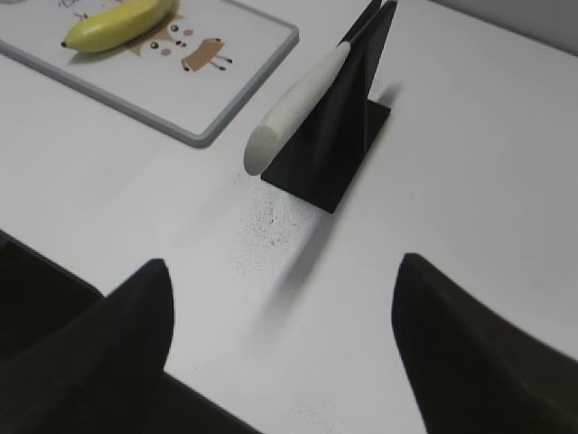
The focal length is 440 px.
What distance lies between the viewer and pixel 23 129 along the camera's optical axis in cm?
42.7

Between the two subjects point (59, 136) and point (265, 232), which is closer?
point (265, 232)

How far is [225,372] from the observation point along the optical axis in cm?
32.3

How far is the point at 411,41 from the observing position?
56.4cm

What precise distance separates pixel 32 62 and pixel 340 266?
0.387 m

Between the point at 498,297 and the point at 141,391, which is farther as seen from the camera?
the point at 498,297

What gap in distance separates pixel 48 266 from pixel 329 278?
0.227 m

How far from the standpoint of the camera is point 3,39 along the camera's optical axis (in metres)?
0.489

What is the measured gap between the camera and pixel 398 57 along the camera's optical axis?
1.788ft

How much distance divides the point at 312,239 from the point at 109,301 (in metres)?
0.305

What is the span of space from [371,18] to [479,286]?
241 millimetres

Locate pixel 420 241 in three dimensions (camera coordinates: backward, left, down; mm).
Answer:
(-400, -117, 37)

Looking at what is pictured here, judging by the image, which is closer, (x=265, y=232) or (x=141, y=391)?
(x=141, y=391)

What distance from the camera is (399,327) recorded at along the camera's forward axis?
11.7 cm

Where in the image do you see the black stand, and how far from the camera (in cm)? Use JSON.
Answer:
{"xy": [343, 136], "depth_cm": 43.5}

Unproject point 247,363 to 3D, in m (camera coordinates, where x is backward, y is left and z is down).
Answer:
(-0.327, 0.032, 0.120)

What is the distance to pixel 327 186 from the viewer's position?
421 mm

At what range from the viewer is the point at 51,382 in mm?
66
